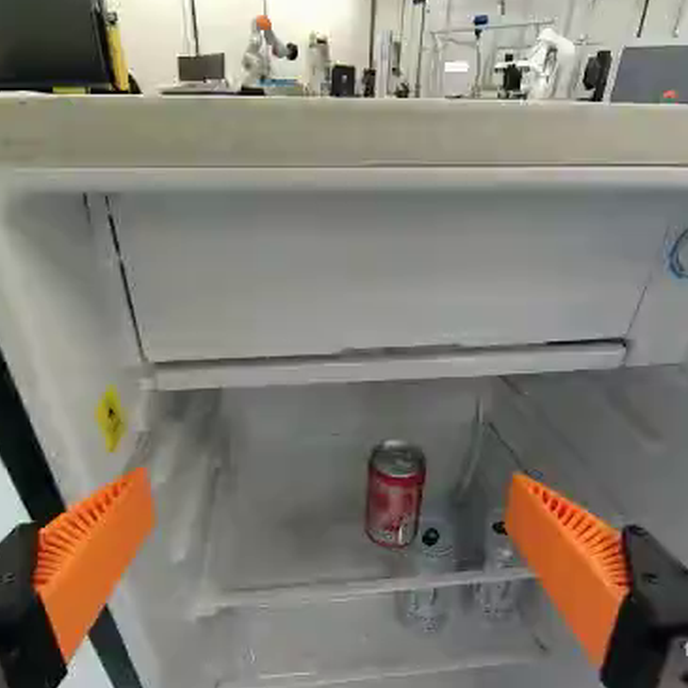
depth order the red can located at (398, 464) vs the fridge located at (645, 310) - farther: The red can
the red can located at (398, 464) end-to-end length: 11.1 centimeters
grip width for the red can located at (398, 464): 5.2 centimeters
